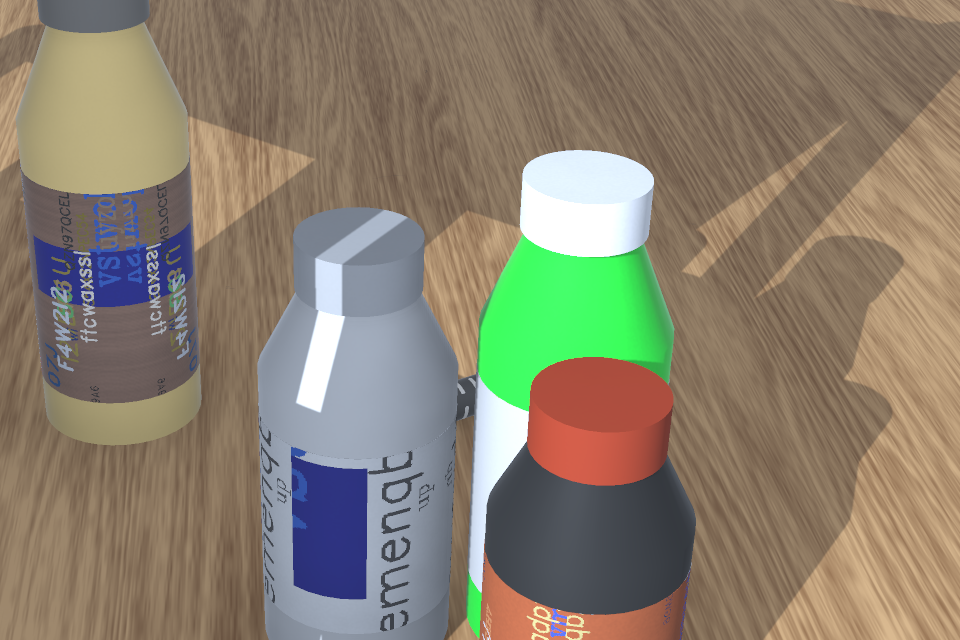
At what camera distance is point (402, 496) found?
386mm

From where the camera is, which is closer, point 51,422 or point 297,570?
point 297,570

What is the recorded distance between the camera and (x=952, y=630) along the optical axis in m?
0.44

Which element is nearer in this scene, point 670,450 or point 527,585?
point 527,585

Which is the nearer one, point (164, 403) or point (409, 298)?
point (409, 298)

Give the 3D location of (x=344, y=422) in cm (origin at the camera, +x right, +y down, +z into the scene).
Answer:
(-3.1, 2.3, 37.2)

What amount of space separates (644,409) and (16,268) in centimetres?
32.5

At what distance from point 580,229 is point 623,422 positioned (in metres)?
0.05

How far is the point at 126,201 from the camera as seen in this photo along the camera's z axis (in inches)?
18.05

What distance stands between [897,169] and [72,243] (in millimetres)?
381

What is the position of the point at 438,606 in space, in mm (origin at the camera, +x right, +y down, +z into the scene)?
(-10, 72, 414)

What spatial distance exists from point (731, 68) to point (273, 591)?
1.541ft

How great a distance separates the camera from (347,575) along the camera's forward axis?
393 mm

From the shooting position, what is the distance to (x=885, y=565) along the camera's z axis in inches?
18.10

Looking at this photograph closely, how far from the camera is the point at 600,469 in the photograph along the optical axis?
1.100 feet

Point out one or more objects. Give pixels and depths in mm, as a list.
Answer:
- bottle [357, 439]: 374 mm

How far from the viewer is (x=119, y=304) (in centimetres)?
47.3

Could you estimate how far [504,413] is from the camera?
0.39m
